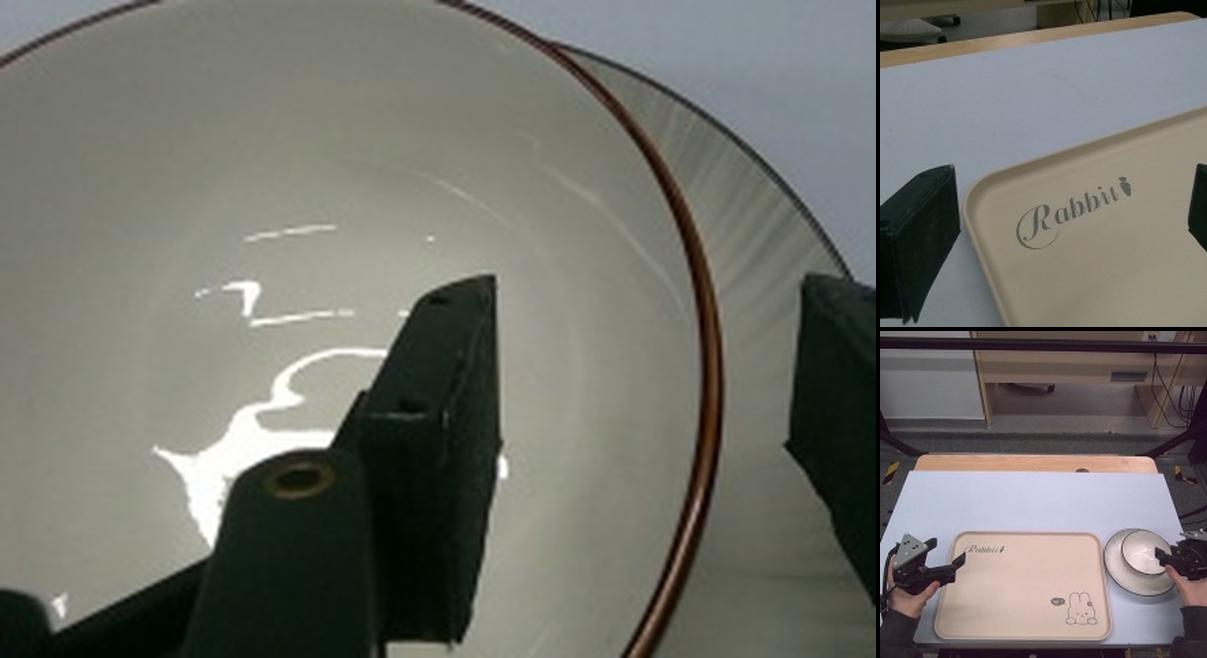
1. So how far away from us is pixel [290, 302] in this picture (centimeters)? Roughly is fine. Reply in plain English.
That's 16 cm.
2. What's the distance between the white brown-rimmed bowl near [234, 347] and pixel [768, 5] (centimeters)? Roughly is fine. Reply in plain English.
14 cm
3. How far does the white brown-rimmed bowl near [234, 347] lie from the point of view of this shot (centimeters)? Roughly is fine. Reply in plain English.
Around 16 cm.
4. Tell me the distance from the viewpoint to pixel [768, 5]. [centimeters] Roughly is fine. Reply in plain English.
I'd say 18 cm.
5. Pixel [739, 415] — depth (centimeters)? Roughly is fine. Reply in plain English.
Close to 14 cm.
6. Checking: how far is pixel [298, 273] from my camera right now (centimeters)? Roughly is fine. Reply in plain English.
Its depth is about 16 cm.
7. Please tell me the depth of pixel [513, 501] as seen from the camera. [centimeters] Roughly is fine. Reply in plain English.
That's 14 cm.
8. Any idea how far pixel [343, 287] is from pixel [298, 273] (centimeters)? Roughly is fine. Reply in plain English.
I'd say 1 cm.
